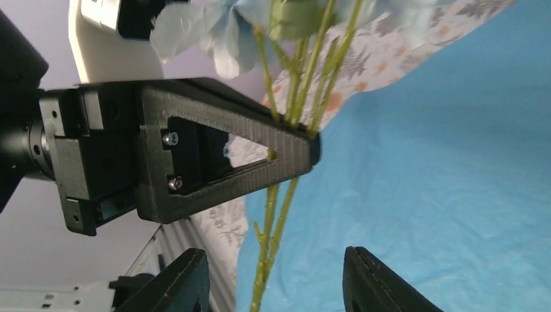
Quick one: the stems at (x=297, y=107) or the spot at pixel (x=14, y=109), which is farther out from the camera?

spot at pixel (x=14, y=109)

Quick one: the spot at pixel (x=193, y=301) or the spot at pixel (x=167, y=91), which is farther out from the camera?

spot at pixel (x=167, y=91)

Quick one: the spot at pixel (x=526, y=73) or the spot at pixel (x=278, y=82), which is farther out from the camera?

spot at pixel (x=278, y=82)

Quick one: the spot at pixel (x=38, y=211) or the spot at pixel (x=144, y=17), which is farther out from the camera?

spot at pixel (x=38, y=211)

